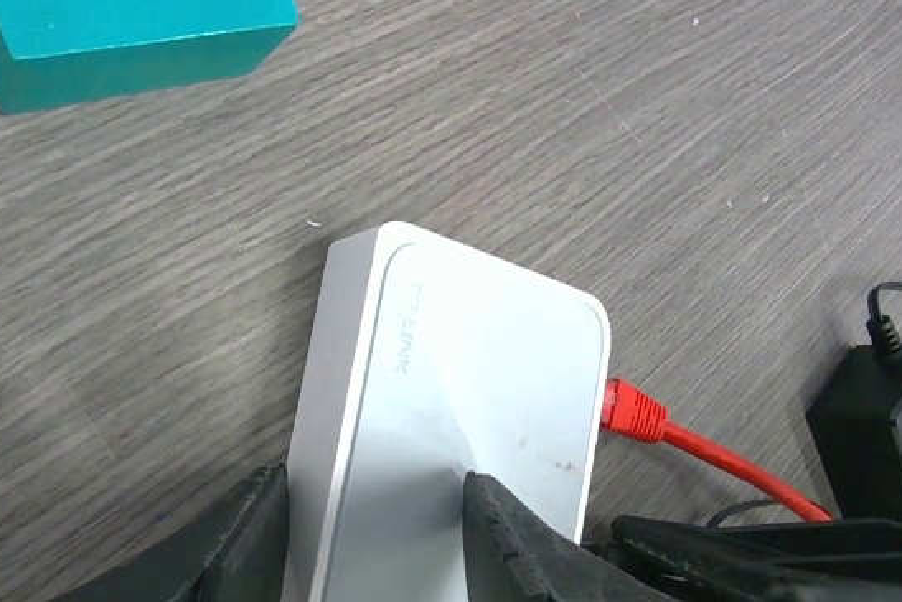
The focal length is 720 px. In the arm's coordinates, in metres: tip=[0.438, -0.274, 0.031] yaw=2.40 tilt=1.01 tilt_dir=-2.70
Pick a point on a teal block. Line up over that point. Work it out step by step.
Teal block: pixel (71, 50)
Going straight down, the gripper lands at: (371, 482)
Offset right in the image ≈ -0.061 m
Offset up in the image ≈ 0.071 m
Image right, in the arm's axes = (cos(yaw), sin(yaw)) = (cos(2.40), sin(2.40)) = (-0.737, 0.675)
Image up, in the arm's axes = (-sin(yaw), cos(yaw)) = (-0.675, -0.737)
Move = offset right · image right + offset up · image up = -0.061 · (-0.737, 0.675) + 0.071 · (-0.675, -0.737) = (-0.003, -0.094) m
Goal = tip + move = (0.438, -0.274) + (-0.003, -0.094) = (0.435, -0.368) m
Distance to move = √((-0.003)² + (-0.094)²) = 0.094 m
Lined up before moving (within 0.02 m)? 0.094 ≥ 0.02, so no
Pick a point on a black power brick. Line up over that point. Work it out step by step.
Black power brick: pixel (886, 416)
Going straight down, the gripper lands at: (371, 482)
Offset right in the image ≈ 0.193 m
Offset up in the image ≈ 0.014 m
Image right, in the arm's axes = (cos(yaw), sin(yaw)) = (cos(2.40), sin(2.40)) = (-0.737, 0.675)
Image up, in the arm's axes = (-sin(yaw), cos(yaw)) = (-0.675, -0.737)
Move = offset right · image right + offset up · image up = 0.193 · (-0.737, 0.675) + 0.014 · (-0.675, -0.737) = (-0.152, 0.120) m
Goal = tip + move = (0.438, -0.274) + (-0.152, 0.120) = (0.286, -0.154) m
Distance to move = √((-0.152)² + 0.120²) = 0.194 m
Lined up before moving (within 0.02 m)? 0.194 ≥ 0.02, so no
